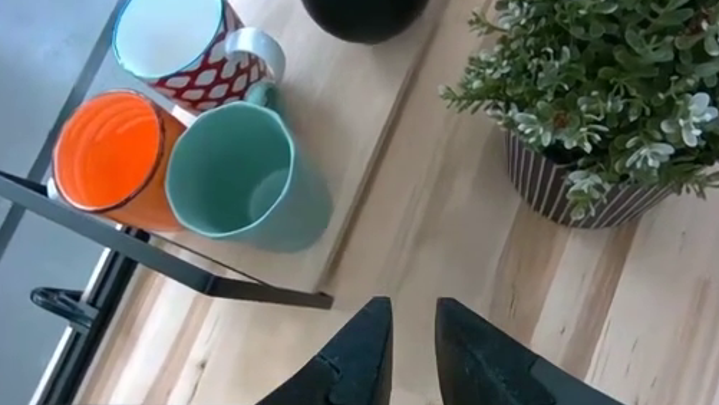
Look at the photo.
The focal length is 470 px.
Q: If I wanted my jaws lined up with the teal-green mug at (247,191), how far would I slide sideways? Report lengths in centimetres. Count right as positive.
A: -11.2
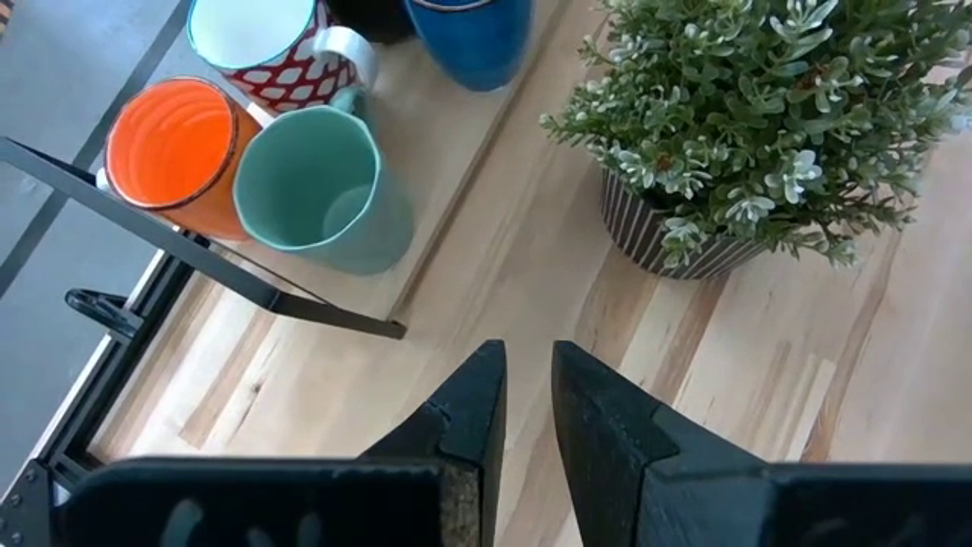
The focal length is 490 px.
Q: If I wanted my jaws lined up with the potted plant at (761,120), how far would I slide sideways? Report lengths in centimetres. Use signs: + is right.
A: +9.7
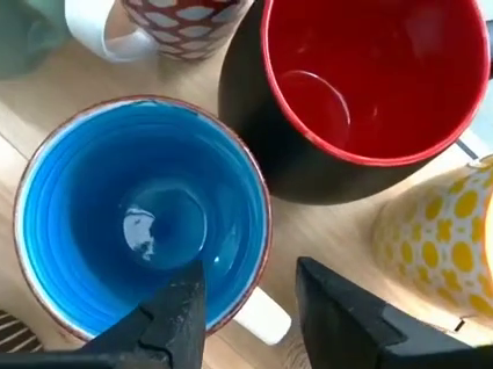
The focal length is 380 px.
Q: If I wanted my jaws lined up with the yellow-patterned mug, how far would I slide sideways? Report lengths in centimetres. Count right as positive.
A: +8.5
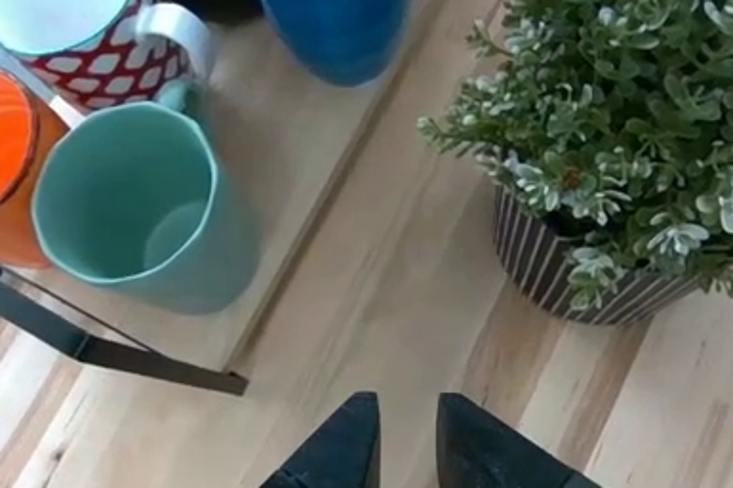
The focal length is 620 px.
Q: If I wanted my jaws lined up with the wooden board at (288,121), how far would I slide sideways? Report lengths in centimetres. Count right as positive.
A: -5.5
